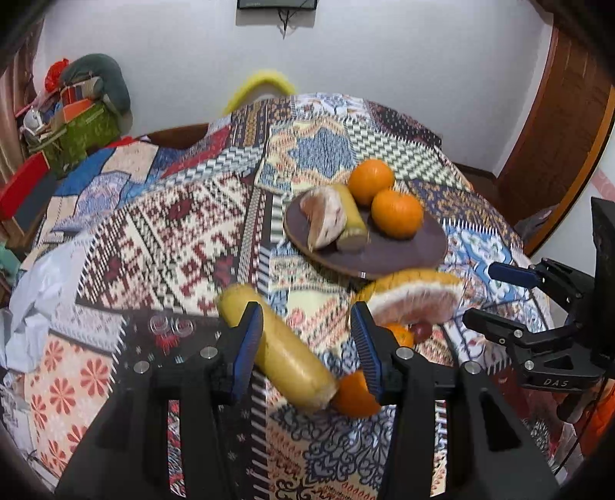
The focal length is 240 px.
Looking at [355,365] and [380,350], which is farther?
[355,365]

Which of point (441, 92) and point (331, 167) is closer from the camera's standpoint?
point (331, 167)

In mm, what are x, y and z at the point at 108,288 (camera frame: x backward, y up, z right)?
(-188, -44, -220)

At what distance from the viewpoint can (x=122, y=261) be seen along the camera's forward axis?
208mm

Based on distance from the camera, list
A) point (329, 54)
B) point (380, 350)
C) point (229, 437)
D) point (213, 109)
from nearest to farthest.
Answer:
point (380, 350)
point (229, 437)
point (329, 54)
point (213, 109)

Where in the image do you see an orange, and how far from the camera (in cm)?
(356,392), 13.0 cm

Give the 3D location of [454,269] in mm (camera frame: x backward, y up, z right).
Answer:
(-242, -25, 175)

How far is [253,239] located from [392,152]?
355 millimetres

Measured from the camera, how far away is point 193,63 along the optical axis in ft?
2.929

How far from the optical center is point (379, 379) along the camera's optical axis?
0.069 m

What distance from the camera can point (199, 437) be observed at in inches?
1.57

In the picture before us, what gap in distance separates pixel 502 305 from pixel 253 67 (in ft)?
4.711

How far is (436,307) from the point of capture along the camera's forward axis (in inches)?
7.31

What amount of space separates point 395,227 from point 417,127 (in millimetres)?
498

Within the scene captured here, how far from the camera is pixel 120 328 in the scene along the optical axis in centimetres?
16.7

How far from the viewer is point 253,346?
92mm

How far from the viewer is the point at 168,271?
0.642 feet

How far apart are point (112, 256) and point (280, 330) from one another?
0.223 m
